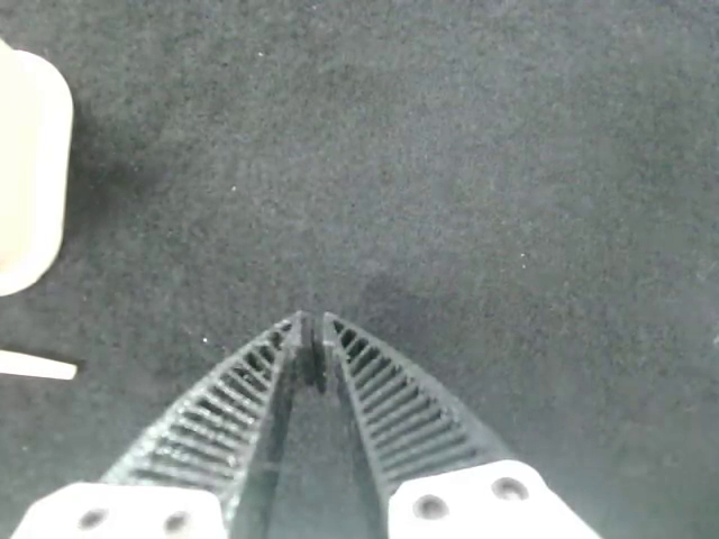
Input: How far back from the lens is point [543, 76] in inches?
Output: The depth is 6.1 inches.
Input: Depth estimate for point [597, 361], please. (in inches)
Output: It's roughly 5.8 inches from the lens.
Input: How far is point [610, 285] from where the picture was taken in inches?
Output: About 5.9 inches from the camera.
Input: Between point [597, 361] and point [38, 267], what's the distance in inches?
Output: It comes to 6.3 inches.
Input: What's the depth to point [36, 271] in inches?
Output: Somewhere near 5.6 inches.
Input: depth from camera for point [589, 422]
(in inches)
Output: Roughly 5.7 inches.
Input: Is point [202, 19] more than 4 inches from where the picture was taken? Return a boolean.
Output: true
